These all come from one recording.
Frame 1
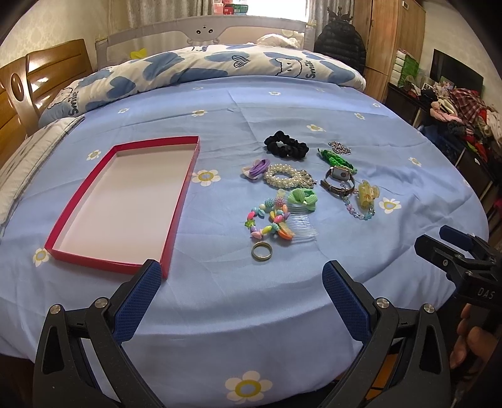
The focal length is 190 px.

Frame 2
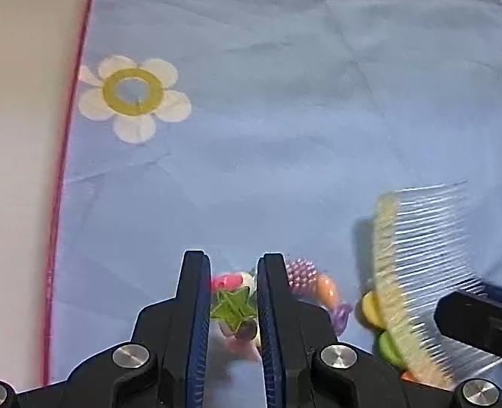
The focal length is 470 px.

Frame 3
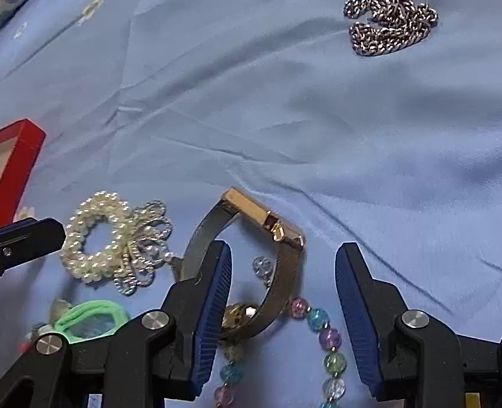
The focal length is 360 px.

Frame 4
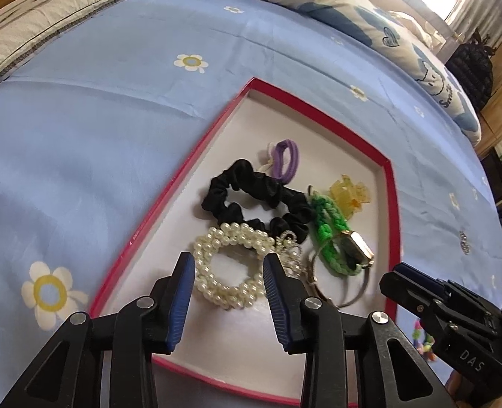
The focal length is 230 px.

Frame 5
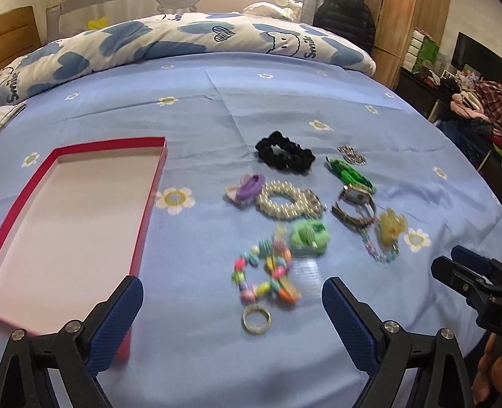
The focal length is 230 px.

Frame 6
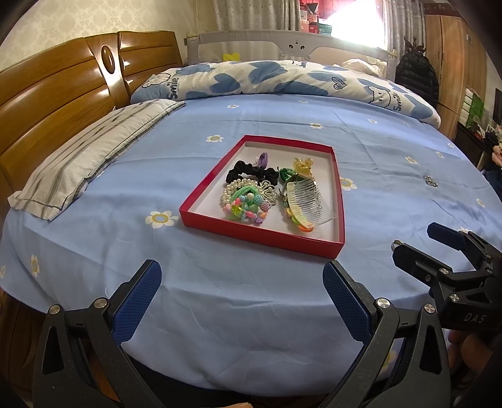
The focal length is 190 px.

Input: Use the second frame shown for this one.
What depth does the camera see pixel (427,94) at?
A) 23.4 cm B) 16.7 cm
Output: A)
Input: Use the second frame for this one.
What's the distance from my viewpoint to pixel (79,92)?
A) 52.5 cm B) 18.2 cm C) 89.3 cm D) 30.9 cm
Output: B)
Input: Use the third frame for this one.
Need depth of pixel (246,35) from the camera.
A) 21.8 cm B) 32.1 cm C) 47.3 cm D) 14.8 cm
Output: A)
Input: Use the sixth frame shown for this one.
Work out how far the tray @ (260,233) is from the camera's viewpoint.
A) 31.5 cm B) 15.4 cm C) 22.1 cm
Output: C)
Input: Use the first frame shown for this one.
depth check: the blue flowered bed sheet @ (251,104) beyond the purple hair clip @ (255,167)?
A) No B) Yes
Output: B)
